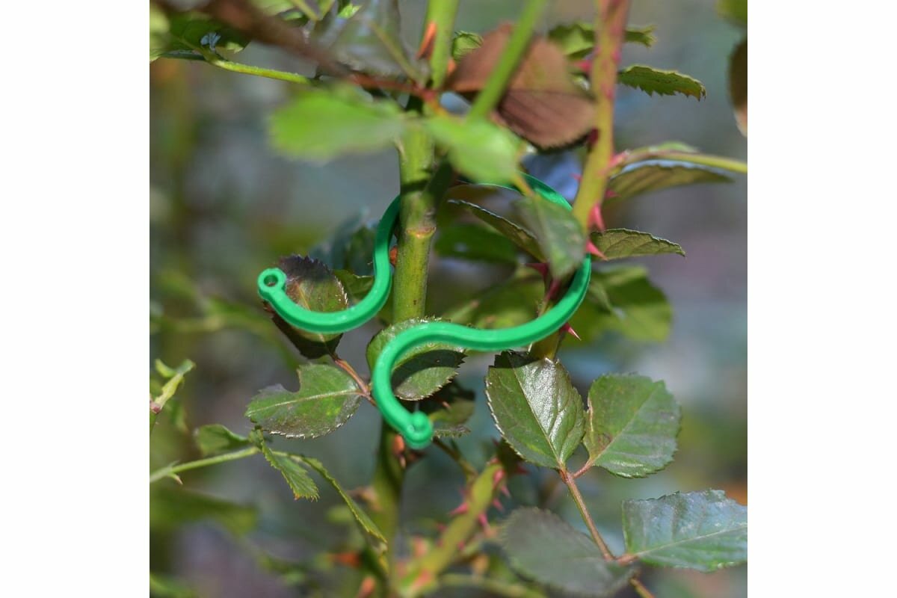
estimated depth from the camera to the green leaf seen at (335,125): 0.268m
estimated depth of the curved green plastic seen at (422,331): 0.314m
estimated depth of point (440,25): 0.311m
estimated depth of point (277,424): 0.348m
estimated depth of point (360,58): 0.308m
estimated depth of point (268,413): 0.350m
